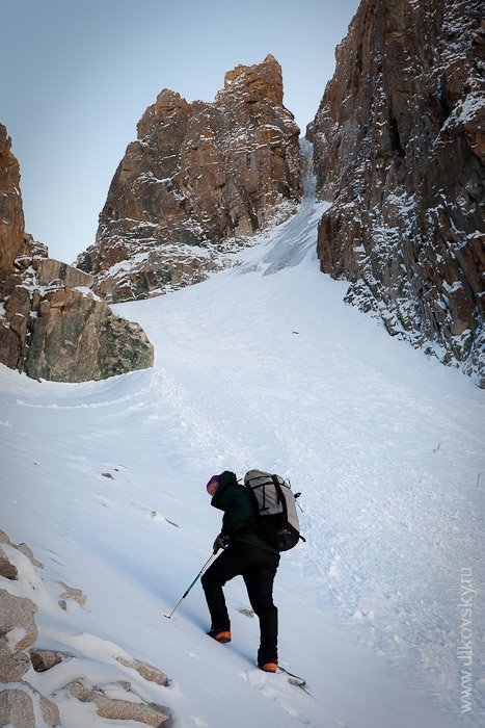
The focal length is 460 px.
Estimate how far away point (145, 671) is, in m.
2.764
